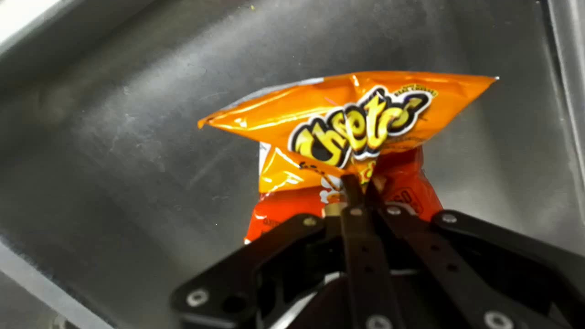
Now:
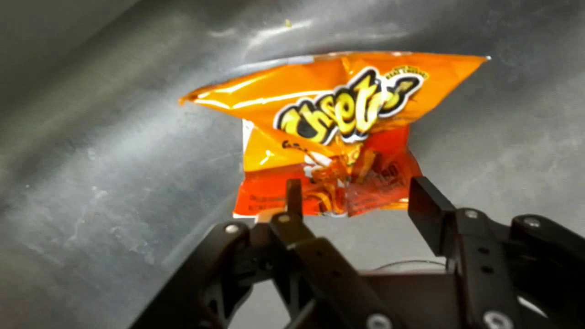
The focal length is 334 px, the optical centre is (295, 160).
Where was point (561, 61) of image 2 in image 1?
[421, 37]
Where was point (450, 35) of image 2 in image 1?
[353, 19]
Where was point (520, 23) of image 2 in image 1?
[394, 13]
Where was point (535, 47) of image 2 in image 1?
[404, 28]
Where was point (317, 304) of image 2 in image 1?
on the gripper
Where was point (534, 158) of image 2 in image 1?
hidden
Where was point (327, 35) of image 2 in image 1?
[278, 16]
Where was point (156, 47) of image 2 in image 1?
[171, 21]
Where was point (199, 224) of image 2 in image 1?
[196, 142]
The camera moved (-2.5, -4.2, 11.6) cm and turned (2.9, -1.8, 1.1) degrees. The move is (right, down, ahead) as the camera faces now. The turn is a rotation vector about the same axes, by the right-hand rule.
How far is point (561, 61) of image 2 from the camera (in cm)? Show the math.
In image 1: (421, 37)
Lens distortion: small
With the camera's turn undone = (421, 37) rotated by (-2.9, 1.8, -1.1) degrees = (429, 52)
Disparity in x = 429 - 561 = -132 px
Pixels from centre = 429 - 295 = 134 px
Depth = (focal length * move right - pixels from centre * move ahead) / disparity = (334 * (-2.5) - 134 * 11.6) / (-132) = (-835 - 1554.4) / (-132) = -2389.4 / (-132) = 18.1 cm
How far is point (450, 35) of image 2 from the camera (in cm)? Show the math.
In image 1: (353, 19)
Lens distortion: small
With the camera's turn undone = (353, 19) rotated by (-2.9, 1.8, -1.1) degrees = (360, 37)
Disparity in x = 360 - 450 = -90 px
Pixels from centre = 360 - 295 = 65 px
Depth = (focal length * move right - pixels from centre * move ahead) / disparity = (334 * (-2.5) - 65 * 11.6) / (-90) = (-835 - 754) / (-90) = -1589 / (-90) = 17.7 cm
